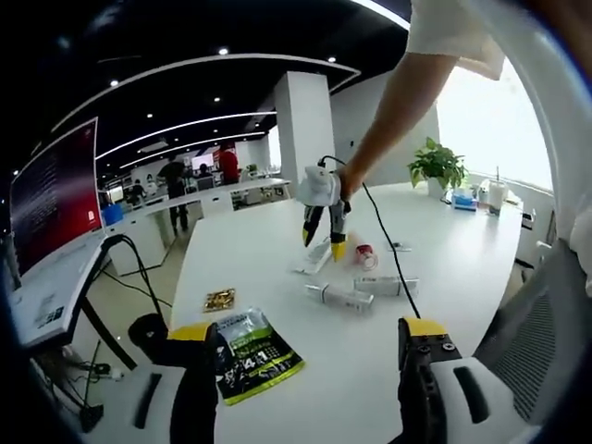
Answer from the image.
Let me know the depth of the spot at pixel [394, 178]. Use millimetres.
2715

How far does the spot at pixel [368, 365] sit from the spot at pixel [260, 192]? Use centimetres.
427.3

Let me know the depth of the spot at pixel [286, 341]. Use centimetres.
24.8

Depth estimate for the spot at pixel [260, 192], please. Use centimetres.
418.9

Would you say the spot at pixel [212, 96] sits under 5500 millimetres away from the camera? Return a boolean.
True

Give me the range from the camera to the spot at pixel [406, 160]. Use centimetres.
244.2

